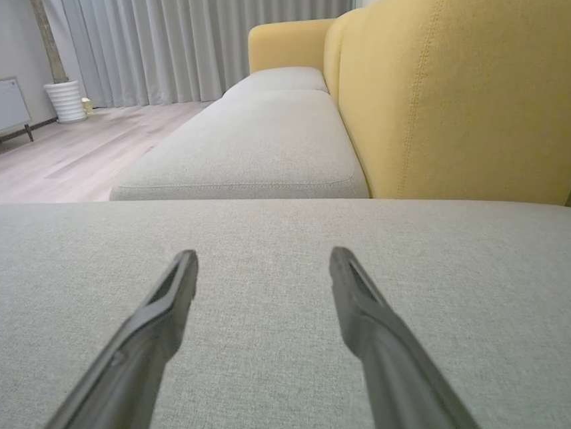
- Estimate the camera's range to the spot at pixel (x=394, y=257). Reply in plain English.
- That's 337 mm.
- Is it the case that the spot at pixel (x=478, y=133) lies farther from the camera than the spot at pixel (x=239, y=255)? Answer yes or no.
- yes
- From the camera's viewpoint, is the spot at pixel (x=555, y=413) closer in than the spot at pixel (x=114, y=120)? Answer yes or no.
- yes
